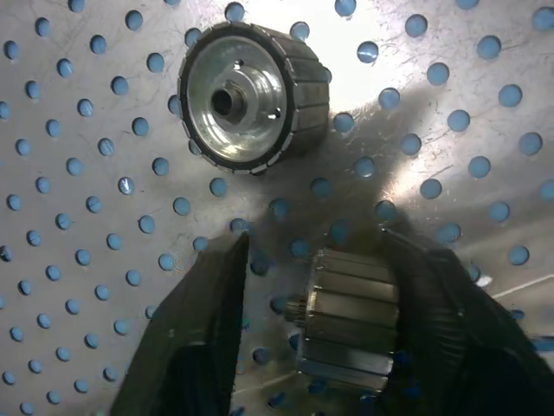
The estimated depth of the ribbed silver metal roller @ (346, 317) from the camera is 0.09 metres.
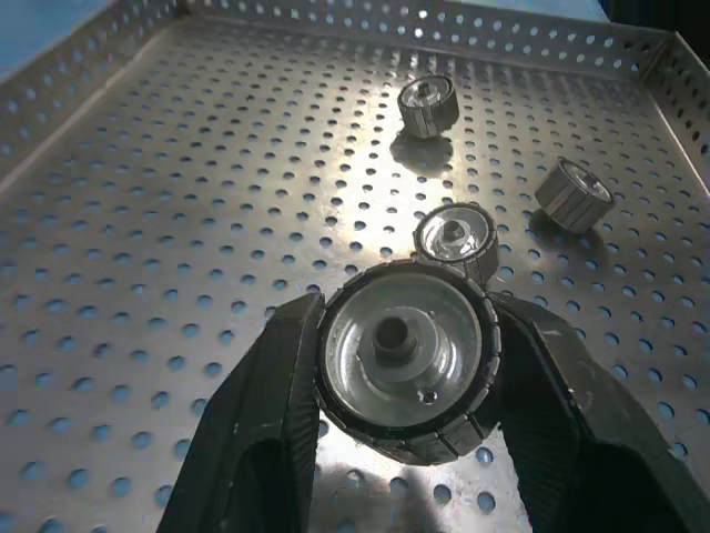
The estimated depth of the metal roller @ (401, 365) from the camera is 0.09 metres.
